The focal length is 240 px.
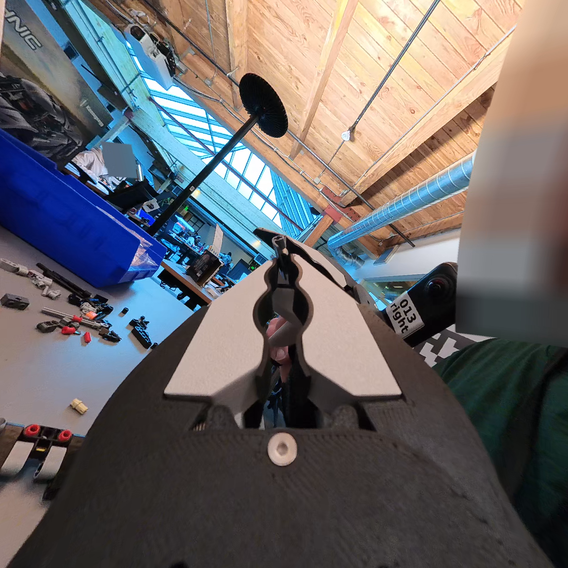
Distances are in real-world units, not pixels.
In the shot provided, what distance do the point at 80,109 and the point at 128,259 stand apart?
1.166ft

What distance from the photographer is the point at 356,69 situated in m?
2.605

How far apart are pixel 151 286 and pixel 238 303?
1.988 feet

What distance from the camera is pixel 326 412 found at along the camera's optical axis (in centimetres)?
7.3

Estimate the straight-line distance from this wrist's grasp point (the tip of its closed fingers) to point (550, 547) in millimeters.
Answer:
251

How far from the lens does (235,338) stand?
80mm

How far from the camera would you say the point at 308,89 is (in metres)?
3.207

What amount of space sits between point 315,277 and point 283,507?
0.083m

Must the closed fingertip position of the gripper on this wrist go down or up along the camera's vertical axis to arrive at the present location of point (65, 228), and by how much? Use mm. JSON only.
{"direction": "up", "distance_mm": 67}

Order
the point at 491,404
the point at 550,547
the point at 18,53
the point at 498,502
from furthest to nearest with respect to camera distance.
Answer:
the point at 18,53 > the point at 491,404 > the point at 550,547 > the point at 498,502

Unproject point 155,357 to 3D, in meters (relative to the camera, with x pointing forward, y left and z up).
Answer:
(0.074, 0.040, -0.023)

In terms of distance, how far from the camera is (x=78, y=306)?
0.299 metres

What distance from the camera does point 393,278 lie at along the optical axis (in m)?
3.729

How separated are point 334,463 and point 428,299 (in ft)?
0.658

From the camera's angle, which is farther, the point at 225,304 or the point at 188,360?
the point at 225,304

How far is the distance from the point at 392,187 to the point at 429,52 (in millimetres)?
1690

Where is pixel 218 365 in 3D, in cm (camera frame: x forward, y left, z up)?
(7.1, 1.9, -2.4)

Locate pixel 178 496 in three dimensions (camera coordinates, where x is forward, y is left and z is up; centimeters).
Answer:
(4.3, 1.9, -3.8)

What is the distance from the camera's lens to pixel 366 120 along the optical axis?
9.933 feet

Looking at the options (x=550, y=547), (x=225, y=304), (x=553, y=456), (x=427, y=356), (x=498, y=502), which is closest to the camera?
(x=498, y=502)

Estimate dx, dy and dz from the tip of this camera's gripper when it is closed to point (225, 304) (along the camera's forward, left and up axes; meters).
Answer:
(-0.056, 0.024, -0.024)

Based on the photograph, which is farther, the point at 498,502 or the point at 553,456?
the point at 553,456

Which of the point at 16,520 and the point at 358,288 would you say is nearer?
the point at 16,520

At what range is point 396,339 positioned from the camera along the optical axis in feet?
0.261

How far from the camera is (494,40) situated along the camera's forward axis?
1.793 m

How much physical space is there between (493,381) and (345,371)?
0.940 feet

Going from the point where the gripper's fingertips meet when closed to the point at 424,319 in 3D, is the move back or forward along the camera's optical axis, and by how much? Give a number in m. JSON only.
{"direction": "forward", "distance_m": 0.057}
